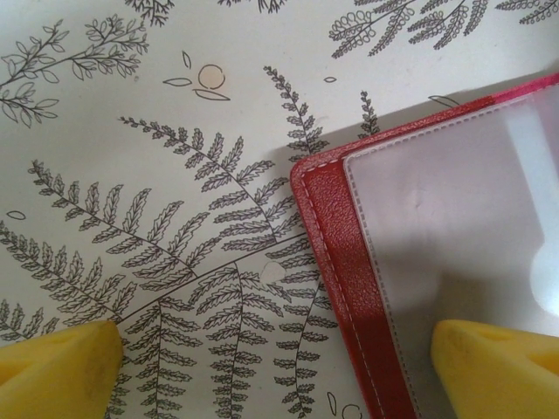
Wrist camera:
**Question:** In the gripper's frame, where vertically is the red card holder at [320, 187] compared with the gripper's line of pointing (centimetres)? Format: JSON Positive means up.
**Answer:** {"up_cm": 3.7}

**Question:** what correction lines the end effector up with the red stitched folding wallet at [430, 216]? horizontal and vertical
Report lengths in centimetres. Format: JSON Use signs: + is right and up.
**Answer:** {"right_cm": 3.9, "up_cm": 2.9}

**Question:** How far forward must the end effector still travel before its fingertips draw even with the red card holder at [320, 187] (centimetres)? Format: JSON
**Answer:** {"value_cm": 1.8}

